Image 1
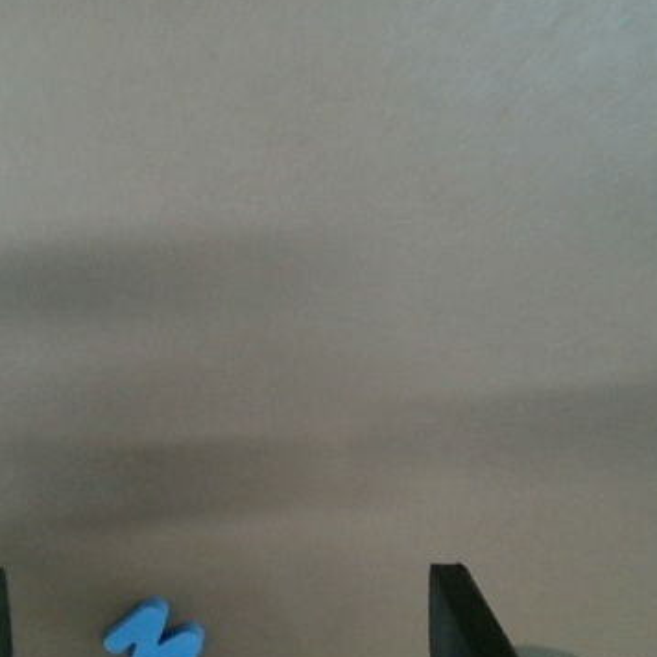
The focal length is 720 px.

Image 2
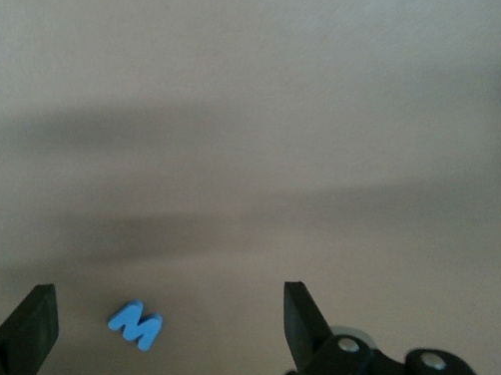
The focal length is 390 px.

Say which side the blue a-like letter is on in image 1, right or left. left
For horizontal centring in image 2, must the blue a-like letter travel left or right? right
